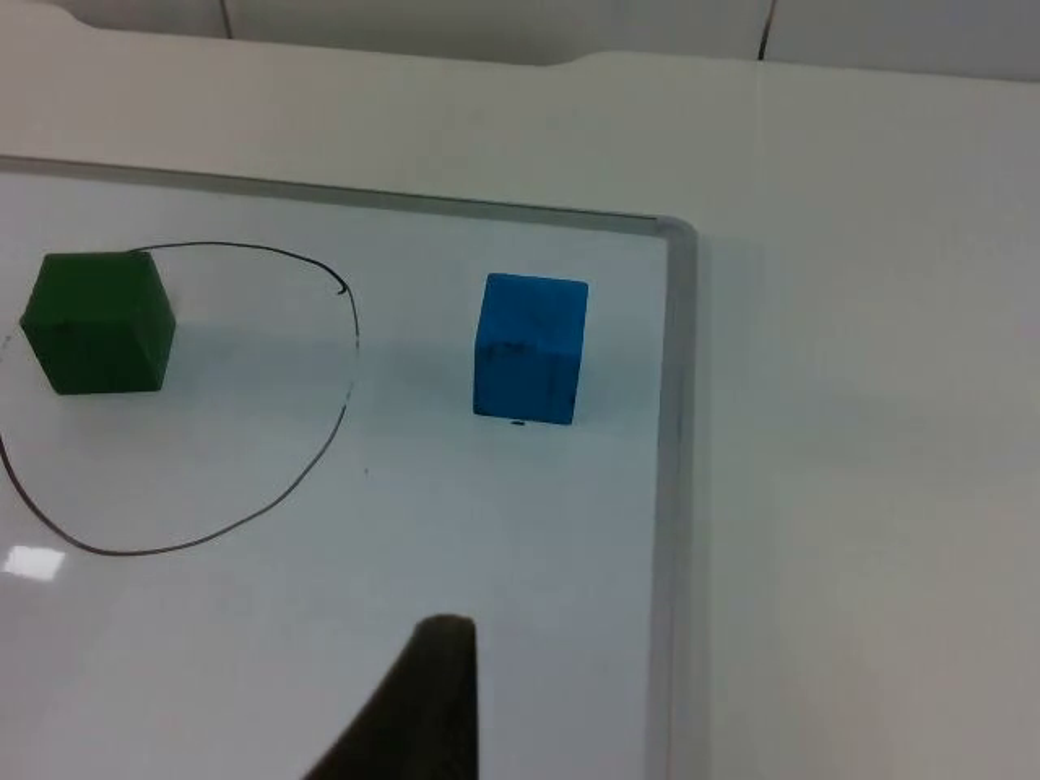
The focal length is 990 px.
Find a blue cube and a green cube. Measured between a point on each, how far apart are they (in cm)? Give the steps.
Blue cube: pixel (530, 348), depth: about 44.5 cm
Green cube: pixel (103, 320), depth: about 45.1 cm
Difference across the image: about 19.3 cm
Depth difference = 45.1 - 44.5 = 0.6 cm
Distance = sqrt(difference across the image^2 + depth difference^2) = sqrt(19.3^2 + 0.6^2) = 19.3 cm
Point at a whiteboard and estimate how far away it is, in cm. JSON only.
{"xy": [489, 569], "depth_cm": 42.7}
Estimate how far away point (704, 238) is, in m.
0.579
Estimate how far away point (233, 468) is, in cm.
46.0
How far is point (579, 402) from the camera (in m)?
0.490
